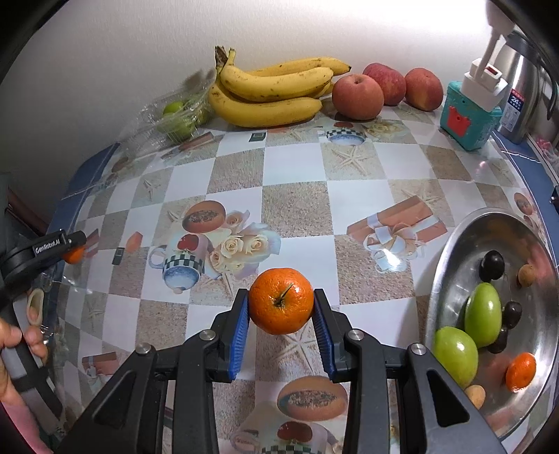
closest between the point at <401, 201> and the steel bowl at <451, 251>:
the steel bowl at <451, 251>
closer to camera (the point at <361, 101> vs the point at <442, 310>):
the point at <442, 310>
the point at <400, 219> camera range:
17.9 centimeters
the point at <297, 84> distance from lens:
22.4 centimeters
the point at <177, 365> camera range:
6.1 centimeters
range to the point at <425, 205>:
17.9 centimeters
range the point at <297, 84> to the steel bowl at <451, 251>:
25.7 centimeters
